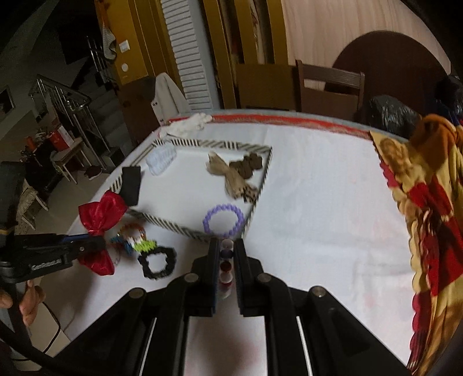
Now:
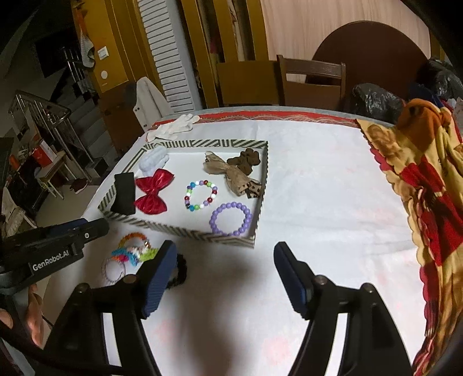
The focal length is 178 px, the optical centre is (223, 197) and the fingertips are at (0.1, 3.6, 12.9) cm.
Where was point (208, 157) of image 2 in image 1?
[211, 158]
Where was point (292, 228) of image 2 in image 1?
[282, 237]
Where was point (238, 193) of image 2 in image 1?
[233, 196]
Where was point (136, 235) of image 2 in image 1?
[134, 225]
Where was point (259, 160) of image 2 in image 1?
[262, 165]
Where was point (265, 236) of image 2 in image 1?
[253, 241]
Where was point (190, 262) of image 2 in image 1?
[178, 257]
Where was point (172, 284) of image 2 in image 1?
[158, 275]
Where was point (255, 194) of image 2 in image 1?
[250, 199]
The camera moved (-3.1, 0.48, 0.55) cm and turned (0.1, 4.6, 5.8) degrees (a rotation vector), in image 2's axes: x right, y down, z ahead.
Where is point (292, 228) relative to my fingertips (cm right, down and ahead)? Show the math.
Match in image 1: (282, 237)
Lens distortion: small
Corrected for the turn = (282, 237) rotated by (-0.1, -4.6, -5.8) degrees = (270, 231)
Parallax in x = 270 - 292 = -22 px
Pixels from centre = 270 - 223 = 47 px
Depth = (focal length * move right - pixels from centre * move ahead) / parallax = (178 * (-3.1) - 47 * 0.55) / (-22) = (-551.8 - 25.85) / (-22) = -577.65 / (-22) = 26.3 cm
Right of the camera ≈ 10.8 cm
Down from the camera ≈ 4.9 cm
From the fingertips = (right, down, depth) - fingertips = (10.8, 4.9, 26.3) - (0.1, 3.6, 12.9) = (10.7, 1.3, 13.4) cm
If I closed now, would that point be between the fingertips? no
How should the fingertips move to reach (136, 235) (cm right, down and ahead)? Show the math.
Match in image 1: (134, 225)
Lens distortion: large, but it has little effect on this depth
Corrected for the turn = (134, 225) rotated by (-0.1, -4.6, -5.8) degrees = (119, 237)
Parallax in x = 119 - 136 = -17 px
Pixels from centre = 119 - 223 = -104 px
Depth = (focal length * move right - pixels from centre * move ahead) / parallax = (178 * (-3.1) - (-104) * 0.55) / (-17) = (-551.8 - (-57.2)) / (-17) = -494.6 / (-17) = 29.1 cm
Right of the camera ≈ -15.9 cm
Down from the camera ≈ 6.8 cm
From the fingertips = (right, down, depth) - fingertips = (-15.9, 6.8, 29.1) - (0.1, 3.6, 12.9) = (-16.0, 3.2, 16.2) cm
If I closed now, would that point be between the fingertips? no
